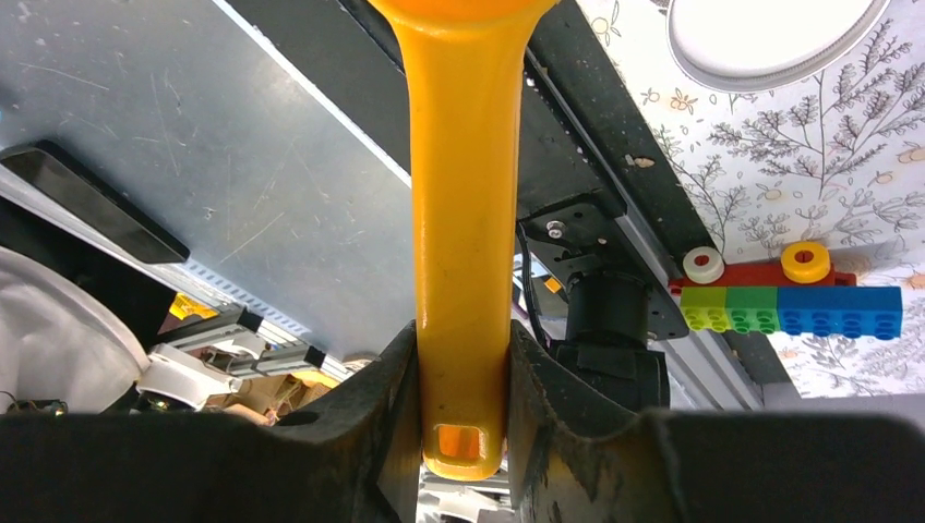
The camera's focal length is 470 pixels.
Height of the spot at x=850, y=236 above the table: 0.0 centimetres
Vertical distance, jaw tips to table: 17.4 centimetres
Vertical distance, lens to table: 24.2 centimetres
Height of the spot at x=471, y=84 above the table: 16.5 centimetres
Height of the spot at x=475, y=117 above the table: 16.8 centimetres
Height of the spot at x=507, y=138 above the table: 16.7 centimetres
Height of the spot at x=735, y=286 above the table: 2.0 centimetres
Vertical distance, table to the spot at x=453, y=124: 16.9 centimetres
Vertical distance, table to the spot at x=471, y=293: 18.9 centimetres
